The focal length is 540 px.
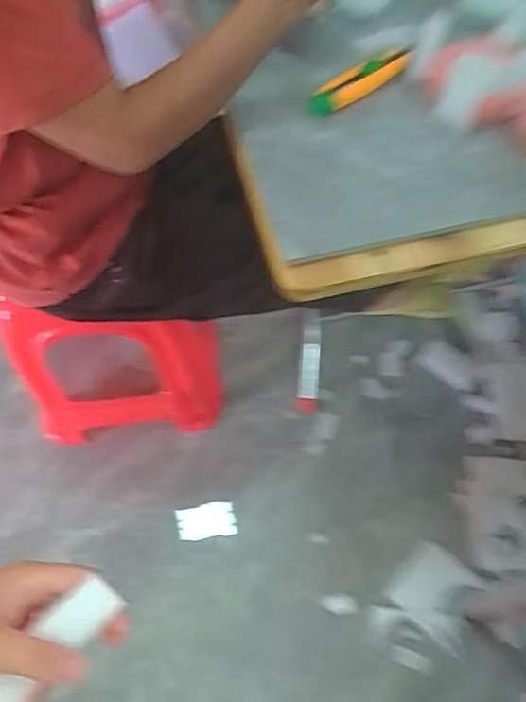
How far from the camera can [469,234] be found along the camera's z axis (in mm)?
520

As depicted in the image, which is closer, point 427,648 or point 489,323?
point 427,648

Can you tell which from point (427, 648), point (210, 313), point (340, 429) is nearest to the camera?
point (210, 313)

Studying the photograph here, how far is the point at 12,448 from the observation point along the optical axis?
1.191 meters

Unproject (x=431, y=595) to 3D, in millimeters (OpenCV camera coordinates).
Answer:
(316, 457, 1004)

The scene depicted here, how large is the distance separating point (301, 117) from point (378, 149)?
94 mm

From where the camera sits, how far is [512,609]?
98.8cm

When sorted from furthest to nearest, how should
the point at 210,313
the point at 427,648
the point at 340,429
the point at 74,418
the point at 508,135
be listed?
the point at 340,429, the point at 74,418, the point at 427,648, the point at 210,313, the point at 508,135

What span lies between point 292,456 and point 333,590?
0.282 meters

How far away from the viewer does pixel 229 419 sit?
1.216 metres

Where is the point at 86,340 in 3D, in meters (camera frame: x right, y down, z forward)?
(-0.445, -0.027, 1.354)

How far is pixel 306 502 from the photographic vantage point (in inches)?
44.28

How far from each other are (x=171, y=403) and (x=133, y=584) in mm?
352

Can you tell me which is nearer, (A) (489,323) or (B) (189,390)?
(B) (189,390)

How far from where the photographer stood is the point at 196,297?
77.4 centimetres

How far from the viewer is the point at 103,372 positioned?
4.182 feet

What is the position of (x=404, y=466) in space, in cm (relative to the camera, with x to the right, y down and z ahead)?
(30.5, 25.0, 115.9)

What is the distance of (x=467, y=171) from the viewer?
21.56 inches

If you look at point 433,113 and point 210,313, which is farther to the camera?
point 210,313

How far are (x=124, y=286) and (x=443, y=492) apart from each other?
78.9 cm

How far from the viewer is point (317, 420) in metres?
1.208

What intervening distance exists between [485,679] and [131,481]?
76.2 centimetres

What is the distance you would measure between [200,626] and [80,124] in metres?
0.892
